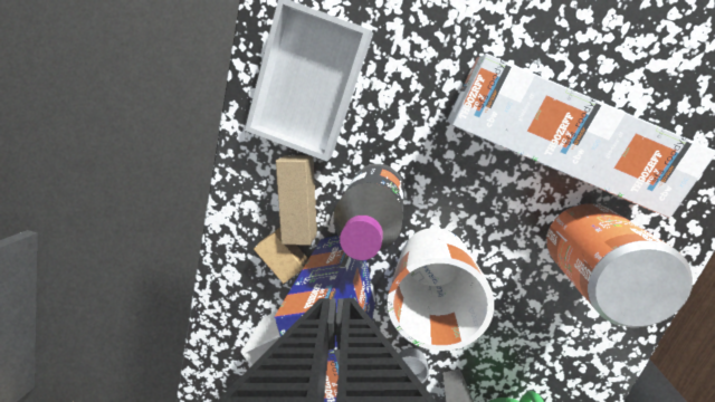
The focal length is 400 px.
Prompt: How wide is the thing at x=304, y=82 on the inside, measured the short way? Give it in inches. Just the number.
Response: 3.1

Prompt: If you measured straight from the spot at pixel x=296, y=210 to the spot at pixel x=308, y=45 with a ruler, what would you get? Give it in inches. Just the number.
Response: 6.5

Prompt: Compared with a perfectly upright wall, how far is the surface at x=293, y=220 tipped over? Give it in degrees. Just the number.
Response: 90

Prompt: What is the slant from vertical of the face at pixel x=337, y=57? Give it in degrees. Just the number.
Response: 90

